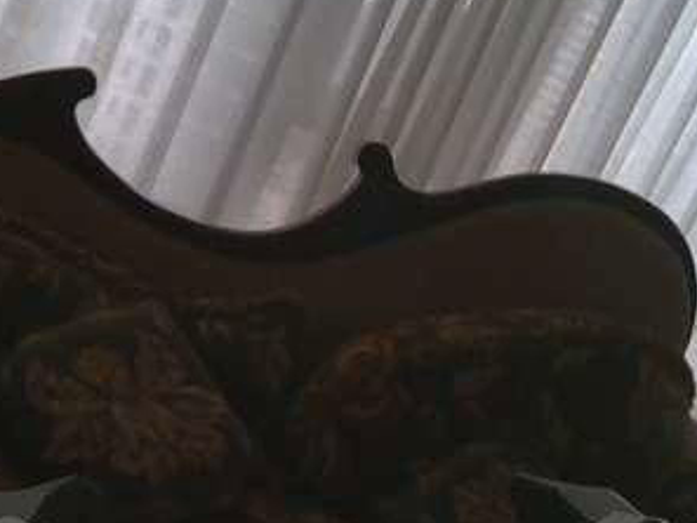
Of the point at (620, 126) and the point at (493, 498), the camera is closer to the point at (493, 498).
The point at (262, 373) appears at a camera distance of 1.5 m.
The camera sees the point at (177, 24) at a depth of 2.1 m.
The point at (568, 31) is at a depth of 2.4 m.
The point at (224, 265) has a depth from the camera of 1.7 m.
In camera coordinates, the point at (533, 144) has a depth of 2.5 m.
